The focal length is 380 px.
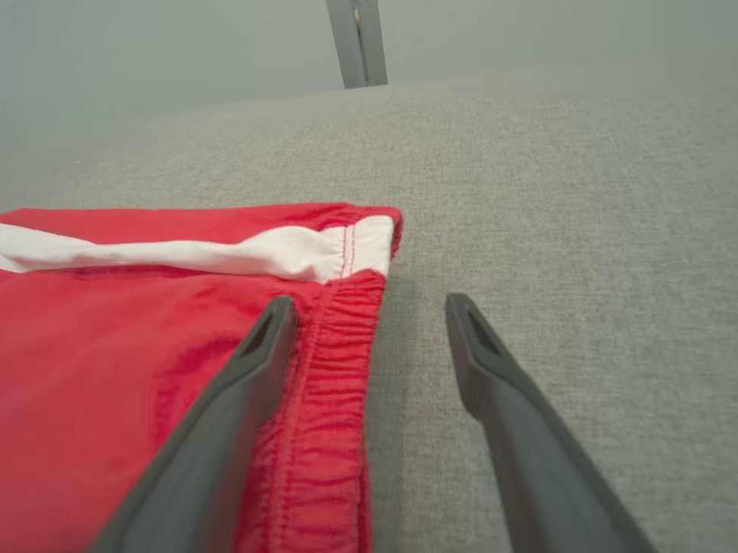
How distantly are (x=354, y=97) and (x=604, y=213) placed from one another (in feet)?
0.748

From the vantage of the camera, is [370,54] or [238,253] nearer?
[238,253]

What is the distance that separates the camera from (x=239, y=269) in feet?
0.459

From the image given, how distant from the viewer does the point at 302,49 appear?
60.2 cm

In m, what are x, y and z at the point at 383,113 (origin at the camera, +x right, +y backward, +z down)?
(0.010, -0.280, -0.121)

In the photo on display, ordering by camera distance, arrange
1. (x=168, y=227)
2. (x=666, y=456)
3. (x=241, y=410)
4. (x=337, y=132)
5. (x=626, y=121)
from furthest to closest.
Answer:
(x=337, y=132) → (x=626, y=121) → (x=168, y=227) → (x=666, y=456) → (x=241, y=410)

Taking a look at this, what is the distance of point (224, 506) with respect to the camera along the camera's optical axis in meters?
0.062

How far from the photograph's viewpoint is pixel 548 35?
0.547 meters

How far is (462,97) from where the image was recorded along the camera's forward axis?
0.919 feet

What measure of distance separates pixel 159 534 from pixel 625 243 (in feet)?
0.584

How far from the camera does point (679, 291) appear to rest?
5.47 inches

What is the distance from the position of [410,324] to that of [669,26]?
0.656 metres

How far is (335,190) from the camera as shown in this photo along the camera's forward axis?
8.34 inches

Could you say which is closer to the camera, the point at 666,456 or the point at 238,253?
the point at 666,456

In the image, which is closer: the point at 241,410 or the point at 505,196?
the point at 241,410

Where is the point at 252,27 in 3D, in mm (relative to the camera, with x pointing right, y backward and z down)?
(-185, -585, -397)

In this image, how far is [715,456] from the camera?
10.5cm

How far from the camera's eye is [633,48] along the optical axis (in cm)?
54.2

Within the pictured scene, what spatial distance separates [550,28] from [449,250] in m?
0.556

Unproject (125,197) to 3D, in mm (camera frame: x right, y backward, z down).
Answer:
(-167, -251, -55)

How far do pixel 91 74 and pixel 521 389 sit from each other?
907 mm

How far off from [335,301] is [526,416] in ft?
0.196

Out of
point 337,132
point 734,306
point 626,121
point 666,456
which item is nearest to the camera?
point 666,456
